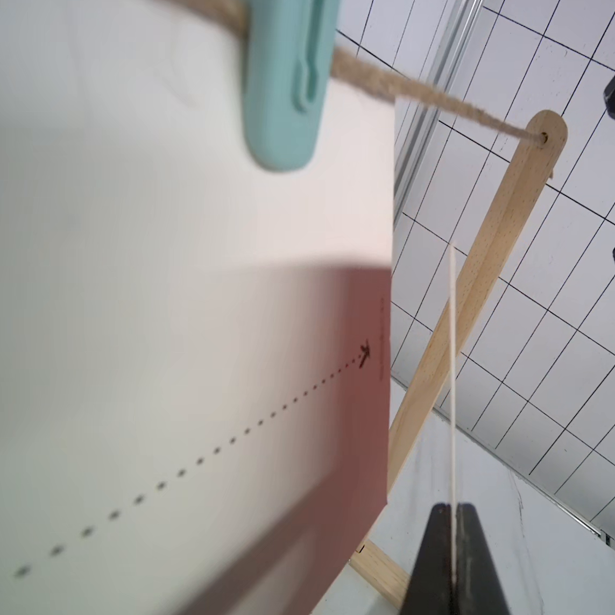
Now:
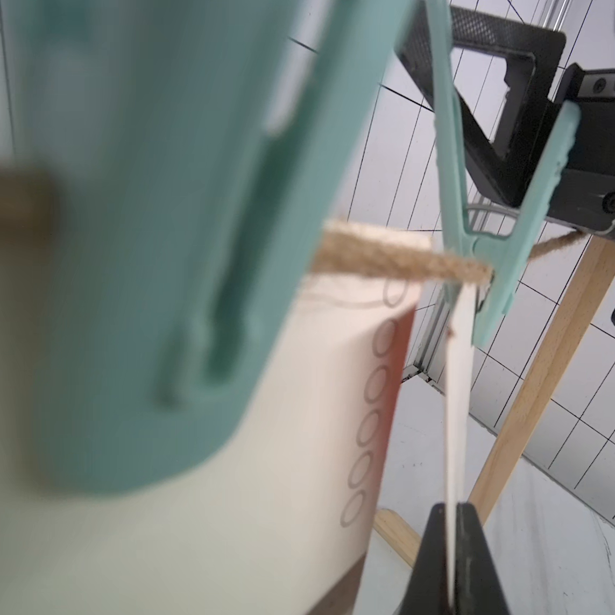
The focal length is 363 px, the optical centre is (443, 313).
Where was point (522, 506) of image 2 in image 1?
[442, 467]
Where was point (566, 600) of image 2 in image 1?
hidden
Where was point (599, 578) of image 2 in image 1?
[511, 530]
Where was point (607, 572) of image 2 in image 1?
[519, 524]
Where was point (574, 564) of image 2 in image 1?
[488, 518]
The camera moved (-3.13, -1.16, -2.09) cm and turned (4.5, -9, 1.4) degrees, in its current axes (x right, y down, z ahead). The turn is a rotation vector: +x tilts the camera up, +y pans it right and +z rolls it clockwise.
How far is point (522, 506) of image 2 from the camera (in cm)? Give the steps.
Match in image 1: (442, 467)
Lens distortion: small, but non-square pixels can throw off triangulation
Depth by eye ~ 57.0 cm
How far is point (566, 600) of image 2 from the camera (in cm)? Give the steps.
Match in image 1: hidden, so can't triangulate
Depth by eye ~ 46.8 cm
